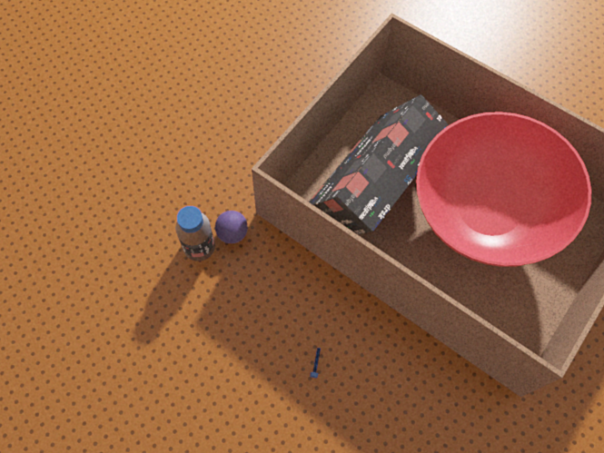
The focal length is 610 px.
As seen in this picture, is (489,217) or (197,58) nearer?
(489,217)

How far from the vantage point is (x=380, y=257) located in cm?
68.4

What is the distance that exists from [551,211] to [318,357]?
0.34 m

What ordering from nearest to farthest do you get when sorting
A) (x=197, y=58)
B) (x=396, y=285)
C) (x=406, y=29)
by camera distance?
(x=396, y=285), (x=406, y=29), (x=197, y=58)

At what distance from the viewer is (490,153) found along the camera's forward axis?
80.2 cm

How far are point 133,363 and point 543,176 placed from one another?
1.833ft

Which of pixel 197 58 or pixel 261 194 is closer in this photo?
pixel 261 194

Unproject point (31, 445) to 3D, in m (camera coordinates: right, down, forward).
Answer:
(-0.313, 0.253, 0.699)

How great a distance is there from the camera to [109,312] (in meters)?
0.77

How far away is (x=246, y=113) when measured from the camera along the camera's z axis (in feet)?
2.94

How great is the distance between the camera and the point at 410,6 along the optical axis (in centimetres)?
98.8

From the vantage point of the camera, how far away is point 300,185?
84.6cm

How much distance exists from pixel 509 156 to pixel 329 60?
1.022 ft

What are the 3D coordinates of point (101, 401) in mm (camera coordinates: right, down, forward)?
(-238, 208, 722)

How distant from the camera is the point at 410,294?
0.71 metres

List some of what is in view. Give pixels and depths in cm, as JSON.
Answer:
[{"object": "bottle", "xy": [194, 233], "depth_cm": 73.4}, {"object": "bowl", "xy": [503, 189], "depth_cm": 79.8}, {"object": "box", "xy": [380, 166], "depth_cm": 73.8}, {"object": "ball", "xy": [231, 227], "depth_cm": 77.6}]

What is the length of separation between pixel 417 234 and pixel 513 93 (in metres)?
0.22

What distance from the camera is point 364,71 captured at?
85.7 cm
